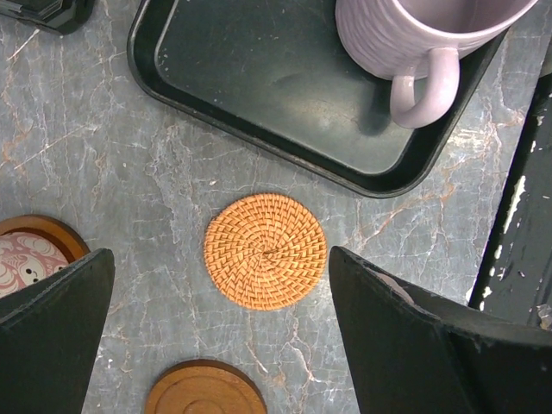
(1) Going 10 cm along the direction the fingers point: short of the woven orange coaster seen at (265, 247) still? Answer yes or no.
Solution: no
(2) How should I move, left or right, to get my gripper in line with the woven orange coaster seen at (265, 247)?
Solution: Going by the photo, right.
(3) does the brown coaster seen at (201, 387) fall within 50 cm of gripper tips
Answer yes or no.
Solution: yes
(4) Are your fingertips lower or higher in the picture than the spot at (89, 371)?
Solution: In the picture, the fingertips appear higher than the spot at (89, 371).
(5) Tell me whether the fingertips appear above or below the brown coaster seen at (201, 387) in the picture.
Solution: In the picture, the fingertips are above the brown coaster seen at (201, 387).
